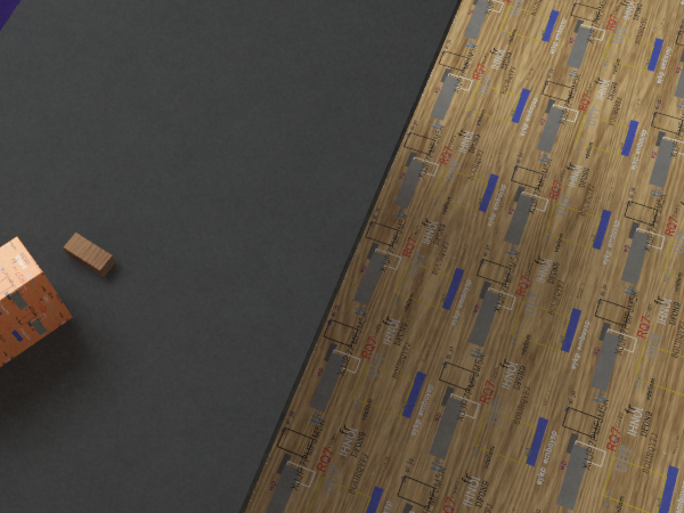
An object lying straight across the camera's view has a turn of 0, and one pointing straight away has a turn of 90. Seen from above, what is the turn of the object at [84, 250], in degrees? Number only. 32
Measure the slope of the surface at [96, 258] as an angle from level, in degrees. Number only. 1
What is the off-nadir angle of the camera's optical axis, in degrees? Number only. 26
